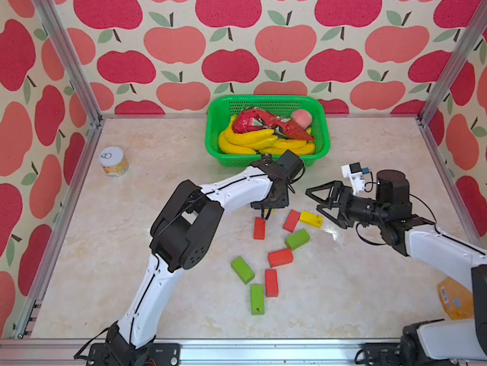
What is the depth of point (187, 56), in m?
1.092
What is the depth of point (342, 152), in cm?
113.7
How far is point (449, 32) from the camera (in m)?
1.023
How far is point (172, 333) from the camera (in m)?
0.796
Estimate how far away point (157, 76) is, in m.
1.143
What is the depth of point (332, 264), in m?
0.902
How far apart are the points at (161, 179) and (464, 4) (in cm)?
100.4
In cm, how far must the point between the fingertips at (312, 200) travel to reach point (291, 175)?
9.1
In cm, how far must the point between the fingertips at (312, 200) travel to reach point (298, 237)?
12.8
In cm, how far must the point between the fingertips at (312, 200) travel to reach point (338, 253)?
17.8
